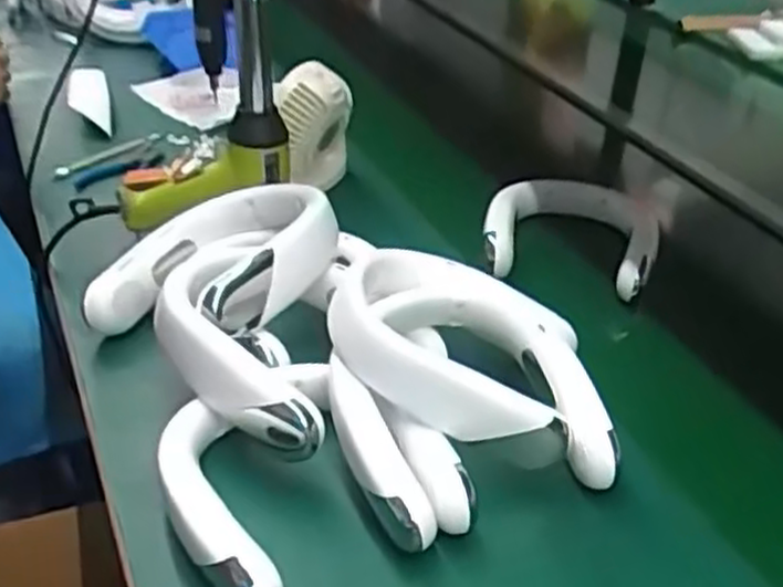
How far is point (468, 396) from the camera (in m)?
0.640
